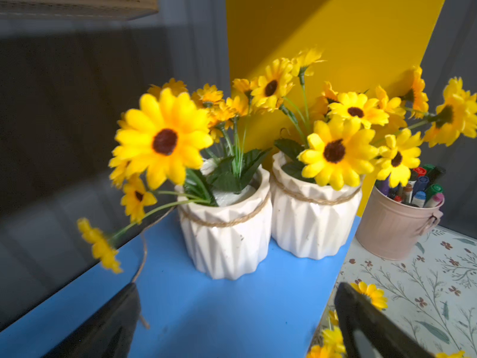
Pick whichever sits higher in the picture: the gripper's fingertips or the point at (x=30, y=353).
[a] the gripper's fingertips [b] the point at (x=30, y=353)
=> a
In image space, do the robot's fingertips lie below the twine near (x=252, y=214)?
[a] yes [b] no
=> a
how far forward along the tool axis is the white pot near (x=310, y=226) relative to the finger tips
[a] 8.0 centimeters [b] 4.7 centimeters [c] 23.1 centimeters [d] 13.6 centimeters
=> a
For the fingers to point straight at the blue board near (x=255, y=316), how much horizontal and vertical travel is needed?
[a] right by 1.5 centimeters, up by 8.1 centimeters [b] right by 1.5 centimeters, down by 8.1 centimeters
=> b
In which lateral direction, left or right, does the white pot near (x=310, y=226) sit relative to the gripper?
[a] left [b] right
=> b
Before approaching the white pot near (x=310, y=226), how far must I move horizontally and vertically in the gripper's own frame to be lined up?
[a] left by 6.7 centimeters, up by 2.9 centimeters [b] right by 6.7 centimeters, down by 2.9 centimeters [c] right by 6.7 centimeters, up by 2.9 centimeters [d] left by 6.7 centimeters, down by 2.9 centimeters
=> b
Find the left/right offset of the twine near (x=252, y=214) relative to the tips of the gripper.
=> right by 1.3 centimeters
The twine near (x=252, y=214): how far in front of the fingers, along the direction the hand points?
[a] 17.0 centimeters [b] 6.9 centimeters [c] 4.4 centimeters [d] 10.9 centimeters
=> b
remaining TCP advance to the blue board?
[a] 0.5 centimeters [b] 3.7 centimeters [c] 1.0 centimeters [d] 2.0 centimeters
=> b
